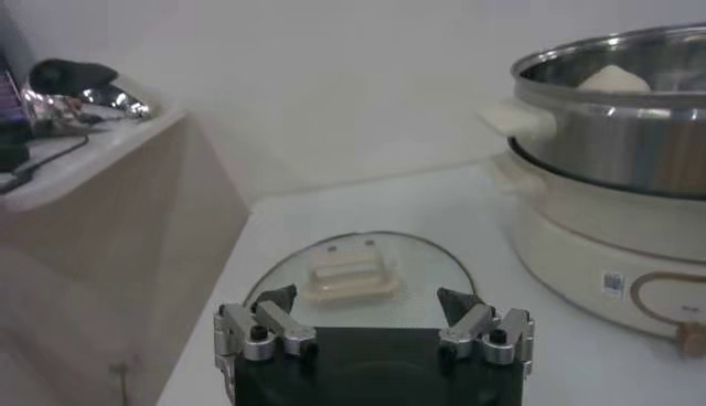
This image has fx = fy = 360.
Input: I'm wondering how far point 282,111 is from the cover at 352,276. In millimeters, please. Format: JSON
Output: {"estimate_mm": 363}
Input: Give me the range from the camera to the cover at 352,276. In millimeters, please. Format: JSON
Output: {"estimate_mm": 412}
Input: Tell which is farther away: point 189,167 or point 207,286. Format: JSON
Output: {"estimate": "point 207,286"}
